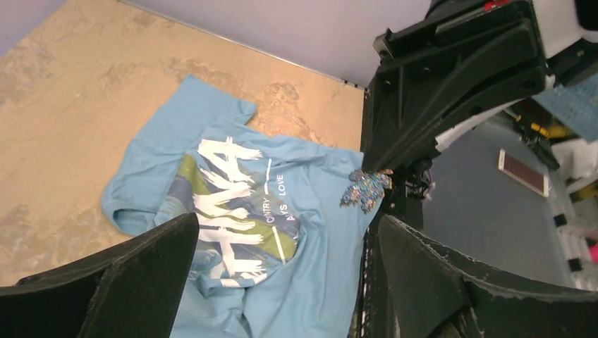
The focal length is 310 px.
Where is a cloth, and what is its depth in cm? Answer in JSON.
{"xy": [260, 184], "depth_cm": 56.3}
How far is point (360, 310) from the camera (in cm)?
51.4
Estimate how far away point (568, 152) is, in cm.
115.7
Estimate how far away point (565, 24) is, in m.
0.184
